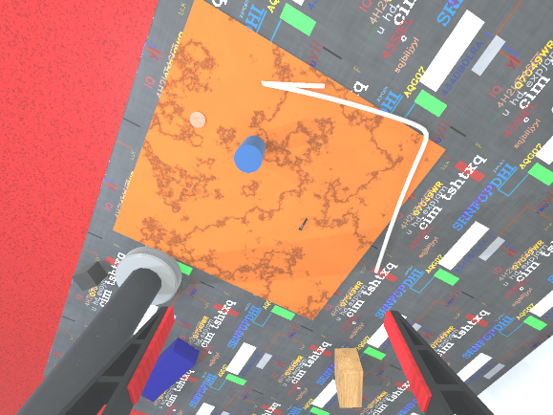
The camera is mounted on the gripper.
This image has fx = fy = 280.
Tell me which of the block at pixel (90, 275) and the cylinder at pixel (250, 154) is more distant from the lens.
The block sits farther back.
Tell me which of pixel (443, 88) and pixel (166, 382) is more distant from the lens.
Pixel (166, 382) sits farther back.
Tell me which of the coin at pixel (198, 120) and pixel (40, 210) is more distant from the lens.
Pixel (40, 210) sits farther back.
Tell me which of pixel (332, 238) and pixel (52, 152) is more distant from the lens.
Pixel (52, 152) sits farther back.
